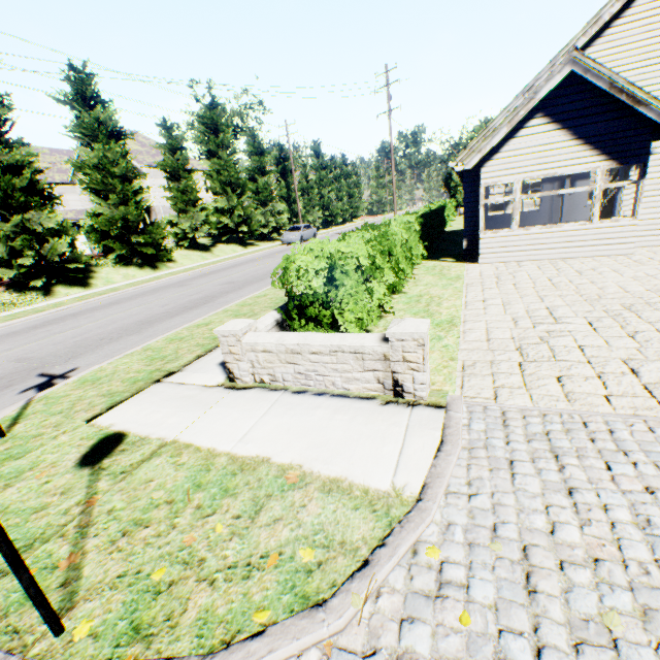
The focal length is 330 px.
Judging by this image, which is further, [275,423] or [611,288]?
[611,288]

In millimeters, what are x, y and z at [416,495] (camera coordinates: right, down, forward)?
(693, 1331, 2654)

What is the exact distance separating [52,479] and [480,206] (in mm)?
12018

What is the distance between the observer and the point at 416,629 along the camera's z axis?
6.17ft

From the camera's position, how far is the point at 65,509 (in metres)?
3.01

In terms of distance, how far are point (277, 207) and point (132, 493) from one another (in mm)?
35373

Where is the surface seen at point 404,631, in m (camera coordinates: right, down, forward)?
(0.43, 1.72, 1.88)

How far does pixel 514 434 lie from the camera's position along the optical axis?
10.7ft

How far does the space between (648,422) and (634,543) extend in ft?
5.41

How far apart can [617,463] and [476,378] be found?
175 centimetres

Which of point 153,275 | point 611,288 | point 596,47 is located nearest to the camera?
point 611,288

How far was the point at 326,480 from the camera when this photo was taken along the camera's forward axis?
2934 mm

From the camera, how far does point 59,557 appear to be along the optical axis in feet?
8.36

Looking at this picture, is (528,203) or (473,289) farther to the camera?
(528,203)

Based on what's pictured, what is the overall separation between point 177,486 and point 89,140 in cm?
2386

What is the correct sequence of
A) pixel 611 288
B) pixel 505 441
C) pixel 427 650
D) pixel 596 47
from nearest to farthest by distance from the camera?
pixel 427 650 < pixel 505 441 < pixel 611 288 < pixel 596 47

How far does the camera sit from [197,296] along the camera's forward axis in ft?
41.1

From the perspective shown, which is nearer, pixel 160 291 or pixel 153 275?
pixel 160 291

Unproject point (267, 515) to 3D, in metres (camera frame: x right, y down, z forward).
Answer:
(-0.50, 1.49, 2.66)

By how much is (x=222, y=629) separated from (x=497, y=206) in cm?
4293

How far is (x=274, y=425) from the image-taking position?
3820 mm

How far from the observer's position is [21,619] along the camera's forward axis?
2.15 meters

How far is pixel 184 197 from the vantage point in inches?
973
